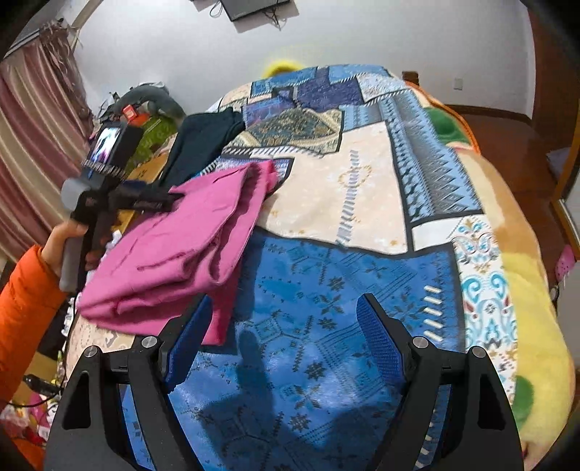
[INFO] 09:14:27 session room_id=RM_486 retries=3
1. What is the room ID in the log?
The room ID is RM_486.
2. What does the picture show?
A hand in an orange sleeve holds a black device beside a bed with a patchwork cover and a pink cloth on it.
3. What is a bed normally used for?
Sleeping or resting.
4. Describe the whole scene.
A bed with a colourful patchwork cover fills most of the view, with a crumpled pink cloth and a dark cloth lying on it. On the left, someone in an orange sleeve holds a black device near a brownish curtain. Black gripper fingers show at the bottom, and a pale wall and dark reddish floor are in the background.
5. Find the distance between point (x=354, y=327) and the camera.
14.7 cm
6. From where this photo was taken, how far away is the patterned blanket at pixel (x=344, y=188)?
28.4 cm
